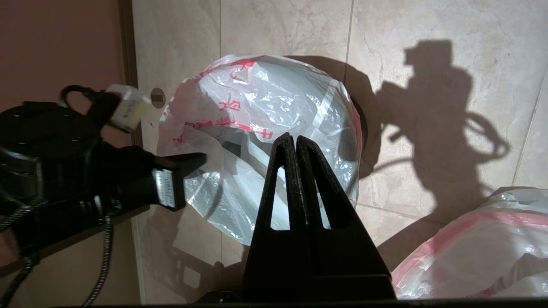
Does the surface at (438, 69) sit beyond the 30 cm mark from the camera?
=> Yes
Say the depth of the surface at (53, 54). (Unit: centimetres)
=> 64.0 cm
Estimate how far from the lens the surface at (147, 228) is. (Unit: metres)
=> 0.947 m
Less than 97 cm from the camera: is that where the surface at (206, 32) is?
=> Yes
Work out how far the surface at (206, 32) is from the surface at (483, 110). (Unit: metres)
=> 0.609 m
